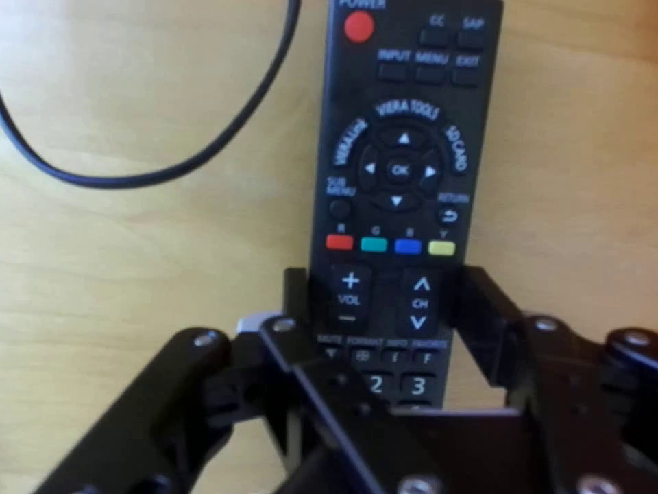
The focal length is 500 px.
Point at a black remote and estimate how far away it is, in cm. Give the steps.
Location: (411, 46)
Opposite edges: (316, 193), (472, 205)
Size in pixels = √((472 − 316)² + (205 − 193)²) = 156 px
Actual size ≈ 4.8 cm
Depth = focal length × actual size ÷ size in pixels = 500 × 4.8 ÷ 156 = 15.4 cm
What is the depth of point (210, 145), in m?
0.175
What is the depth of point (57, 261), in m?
0.186
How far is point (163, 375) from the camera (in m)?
0.103
